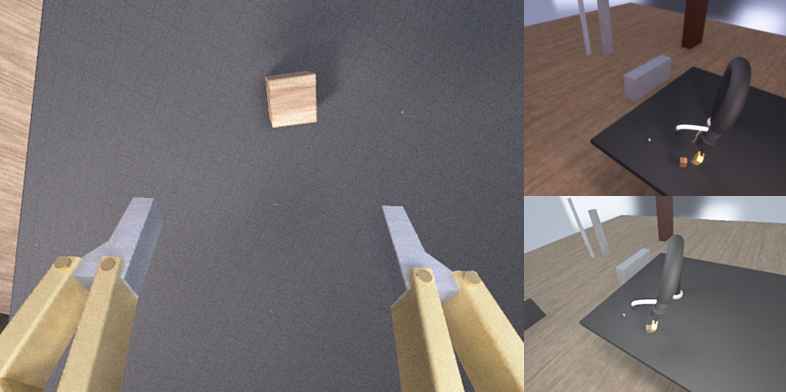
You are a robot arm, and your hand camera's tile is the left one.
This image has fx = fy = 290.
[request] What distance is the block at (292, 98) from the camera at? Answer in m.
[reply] 0.180
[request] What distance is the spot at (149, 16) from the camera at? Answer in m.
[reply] 0.180
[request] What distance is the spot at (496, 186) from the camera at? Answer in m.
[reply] 0.251
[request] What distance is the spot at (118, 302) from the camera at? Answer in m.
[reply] 0.091
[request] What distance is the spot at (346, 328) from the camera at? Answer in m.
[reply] 0.328
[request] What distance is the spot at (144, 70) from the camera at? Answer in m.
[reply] 0.194
